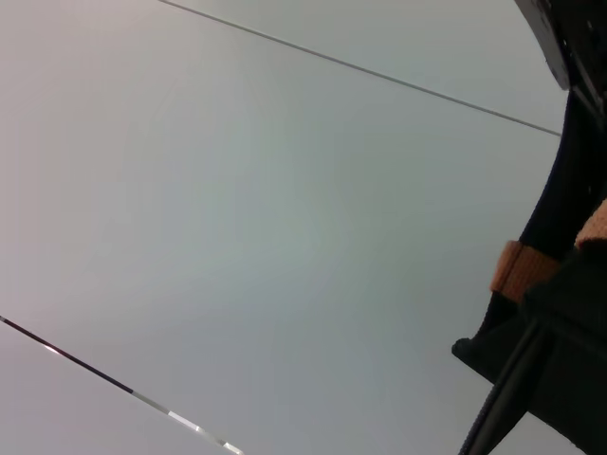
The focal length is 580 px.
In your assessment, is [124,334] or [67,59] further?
[67,59]

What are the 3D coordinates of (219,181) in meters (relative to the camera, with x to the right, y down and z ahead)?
(-0.075, -0.047, 0.557)

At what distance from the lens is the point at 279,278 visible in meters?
0.52

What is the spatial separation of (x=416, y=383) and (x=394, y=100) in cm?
27.2

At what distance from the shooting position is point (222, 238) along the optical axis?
536 mm

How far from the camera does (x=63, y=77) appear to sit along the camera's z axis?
61.4cm

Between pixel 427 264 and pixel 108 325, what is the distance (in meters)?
0.29

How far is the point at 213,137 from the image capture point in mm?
575

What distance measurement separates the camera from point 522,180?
53.2 cm

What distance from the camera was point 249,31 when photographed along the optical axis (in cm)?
61.7

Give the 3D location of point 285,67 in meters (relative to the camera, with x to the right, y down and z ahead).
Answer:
(-0.012, -0.168, 0.599)

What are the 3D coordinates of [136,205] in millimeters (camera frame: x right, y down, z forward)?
(-154, -24, 554)

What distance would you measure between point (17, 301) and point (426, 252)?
371 millimetres

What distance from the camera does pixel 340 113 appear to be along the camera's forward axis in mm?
574

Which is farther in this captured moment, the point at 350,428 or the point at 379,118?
the point at 379,118

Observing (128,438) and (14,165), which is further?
(14,165)

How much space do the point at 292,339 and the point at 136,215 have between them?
19.2 cm

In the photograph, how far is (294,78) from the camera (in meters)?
0.59

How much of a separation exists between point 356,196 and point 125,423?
0.28m

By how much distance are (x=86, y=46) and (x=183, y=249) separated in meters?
0.26

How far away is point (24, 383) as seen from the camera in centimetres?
50.3
